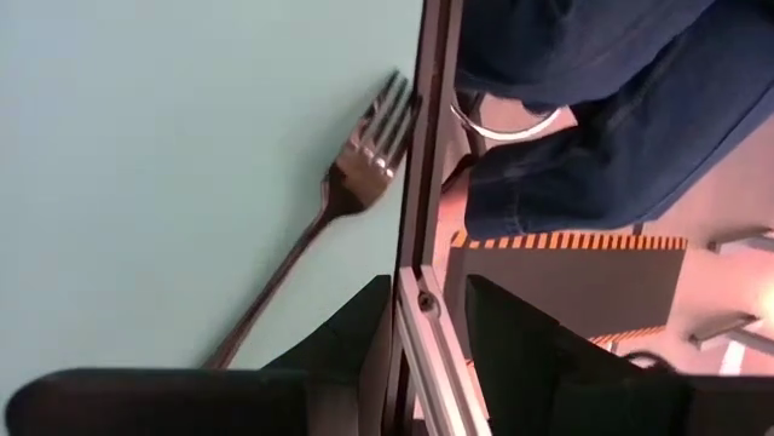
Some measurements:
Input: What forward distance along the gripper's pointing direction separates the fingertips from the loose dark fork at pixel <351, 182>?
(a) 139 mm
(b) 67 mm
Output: (b)
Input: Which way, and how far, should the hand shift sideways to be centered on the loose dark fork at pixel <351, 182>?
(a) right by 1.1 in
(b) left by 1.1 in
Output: (b)
